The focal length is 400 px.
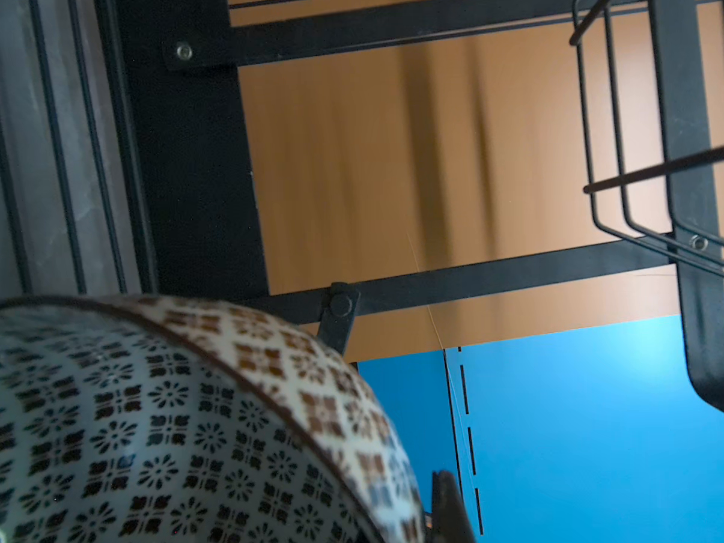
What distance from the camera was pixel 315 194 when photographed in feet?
0.953

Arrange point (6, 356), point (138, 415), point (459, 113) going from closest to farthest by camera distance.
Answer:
point (6, 356), point (138, 415), point (459, 113)

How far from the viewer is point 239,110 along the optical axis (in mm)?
167

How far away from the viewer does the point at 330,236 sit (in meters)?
0.292

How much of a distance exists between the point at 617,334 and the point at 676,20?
20.6 cm

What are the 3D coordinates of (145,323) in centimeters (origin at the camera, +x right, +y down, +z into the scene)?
(-3.2, 0.7, 6.8)

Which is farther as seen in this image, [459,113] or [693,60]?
[459,113]

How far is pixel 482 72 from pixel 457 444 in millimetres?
251

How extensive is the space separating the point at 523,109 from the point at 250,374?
0.268 m

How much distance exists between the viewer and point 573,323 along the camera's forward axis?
10.82 inches

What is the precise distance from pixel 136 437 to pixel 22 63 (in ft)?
0.411

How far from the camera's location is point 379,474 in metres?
0.067

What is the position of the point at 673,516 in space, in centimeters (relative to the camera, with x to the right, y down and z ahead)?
(23.7, 17.5, 27.9)

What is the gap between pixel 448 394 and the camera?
0.962ft

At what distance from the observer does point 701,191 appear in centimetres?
13.5

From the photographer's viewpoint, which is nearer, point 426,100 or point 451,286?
point 451,286

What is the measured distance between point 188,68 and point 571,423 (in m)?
0.307

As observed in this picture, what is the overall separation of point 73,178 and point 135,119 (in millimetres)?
30

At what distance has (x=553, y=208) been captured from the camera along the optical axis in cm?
26.8

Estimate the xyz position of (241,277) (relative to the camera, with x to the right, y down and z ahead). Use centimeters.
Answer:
(-4.6, 0.2, 17.0)

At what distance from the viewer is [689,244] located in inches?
5.38

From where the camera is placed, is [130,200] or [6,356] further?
[130,200]

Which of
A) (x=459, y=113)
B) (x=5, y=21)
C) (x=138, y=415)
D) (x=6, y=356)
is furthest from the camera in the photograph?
(x=459, y=113)
